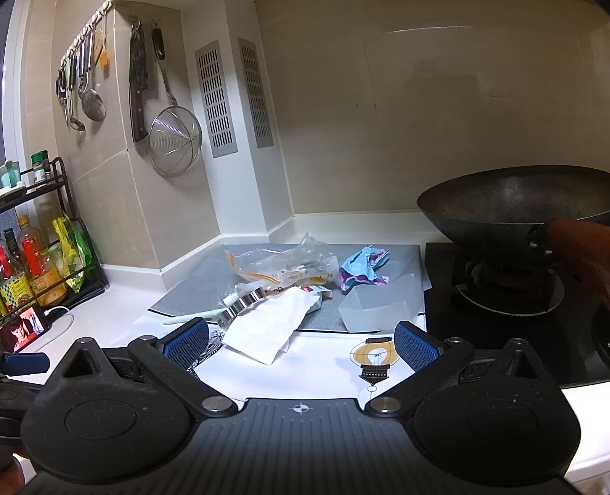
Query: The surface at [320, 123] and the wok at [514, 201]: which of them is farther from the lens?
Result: the surface at [320, 123]
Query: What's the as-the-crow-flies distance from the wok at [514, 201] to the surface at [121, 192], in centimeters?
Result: roughly 83.0 centimetres
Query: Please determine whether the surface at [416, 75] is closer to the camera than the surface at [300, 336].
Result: no
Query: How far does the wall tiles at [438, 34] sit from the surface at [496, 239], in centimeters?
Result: roughly 56.0 centimetres
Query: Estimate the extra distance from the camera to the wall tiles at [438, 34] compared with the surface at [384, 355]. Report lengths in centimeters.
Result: roughly 15.1 centimetres
